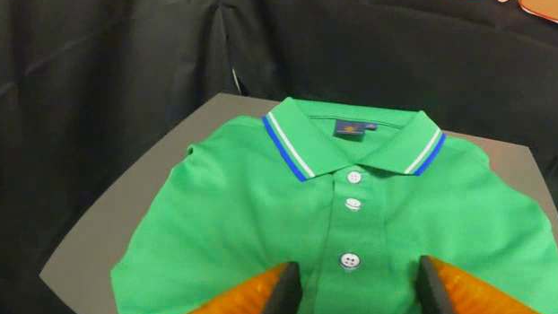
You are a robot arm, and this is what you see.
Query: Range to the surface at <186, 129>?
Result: 31.7 centimetres
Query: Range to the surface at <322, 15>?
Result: 76.6 centimetres
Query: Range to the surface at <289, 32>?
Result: 85.3 centimetres
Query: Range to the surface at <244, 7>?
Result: 85.5 centimetres
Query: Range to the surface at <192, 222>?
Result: 18.6 centimetres
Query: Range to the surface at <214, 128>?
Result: 31.7 centimetres
